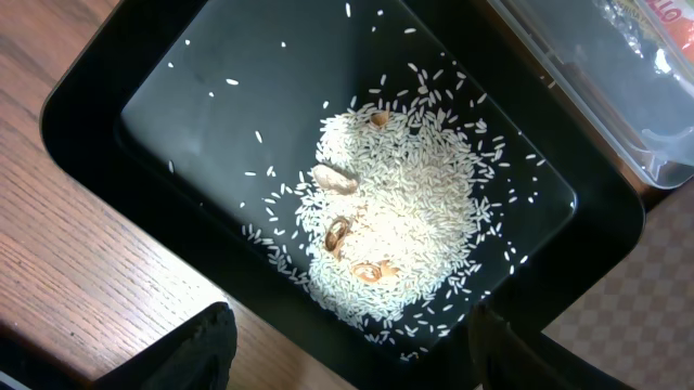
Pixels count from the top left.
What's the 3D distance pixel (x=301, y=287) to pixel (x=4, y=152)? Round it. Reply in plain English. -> Straight line: 0.19 m.
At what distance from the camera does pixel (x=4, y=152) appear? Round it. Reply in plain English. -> Its depth is about 0.20 m.
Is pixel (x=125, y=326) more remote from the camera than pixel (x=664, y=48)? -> Yes.
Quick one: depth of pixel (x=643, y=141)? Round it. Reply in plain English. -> 0.21 m from the camera.
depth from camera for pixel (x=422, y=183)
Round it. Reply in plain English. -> I'd say 0.21 m.
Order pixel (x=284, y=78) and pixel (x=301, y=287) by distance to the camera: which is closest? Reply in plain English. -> Pixel (x=284, y=78) is in front.
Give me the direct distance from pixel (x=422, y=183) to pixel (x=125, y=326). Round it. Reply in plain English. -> Roughly 0.22 m in a straight line.
